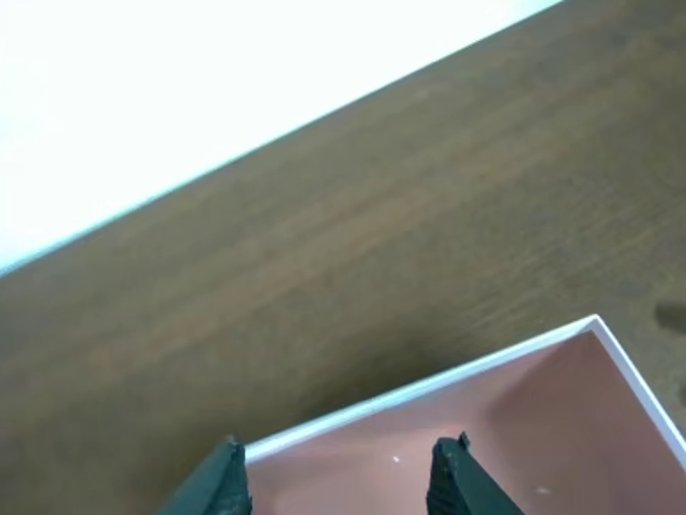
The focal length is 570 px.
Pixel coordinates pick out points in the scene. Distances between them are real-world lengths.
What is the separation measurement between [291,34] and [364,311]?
0.719 ft

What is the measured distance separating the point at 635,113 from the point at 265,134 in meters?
0.304

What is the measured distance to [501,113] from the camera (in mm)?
478

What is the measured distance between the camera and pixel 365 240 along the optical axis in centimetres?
43.4

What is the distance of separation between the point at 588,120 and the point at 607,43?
9.6 cm

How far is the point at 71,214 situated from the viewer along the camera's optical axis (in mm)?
471

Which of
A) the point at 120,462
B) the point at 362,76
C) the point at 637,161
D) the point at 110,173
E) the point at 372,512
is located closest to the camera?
the point at 372,512

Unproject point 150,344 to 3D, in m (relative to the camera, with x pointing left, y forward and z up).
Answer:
(0.140, 0.417, -0.064)

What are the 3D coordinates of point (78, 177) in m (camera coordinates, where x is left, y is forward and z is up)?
(0.207, 0.449, 0.063)

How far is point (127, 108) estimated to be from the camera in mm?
425

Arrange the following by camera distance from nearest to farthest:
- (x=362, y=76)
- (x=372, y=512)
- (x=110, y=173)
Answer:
(x=372, y=512) < (x=110, y=173) < (x=362, y=76)

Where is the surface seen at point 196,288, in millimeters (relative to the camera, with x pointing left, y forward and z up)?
(111, 437, -24)

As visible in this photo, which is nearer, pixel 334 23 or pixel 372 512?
pixel 372 512

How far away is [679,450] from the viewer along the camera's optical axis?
9.09 inches

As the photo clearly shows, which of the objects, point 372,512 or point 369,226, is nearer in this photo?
point 372,512

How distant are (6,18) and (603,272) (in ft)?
1.352

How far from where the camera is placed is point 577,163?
43.7cm

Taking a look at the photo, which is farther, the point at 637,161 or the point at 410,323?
the point at 637,161

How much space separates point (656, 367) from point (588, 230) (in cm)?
10.7

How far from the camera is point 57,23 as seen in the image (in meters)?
0.362

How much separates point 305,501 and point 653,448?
19.1cm

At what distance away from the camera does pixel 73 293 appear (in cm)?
45.6

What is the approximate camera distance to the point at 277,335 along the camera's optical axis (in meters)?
0.402
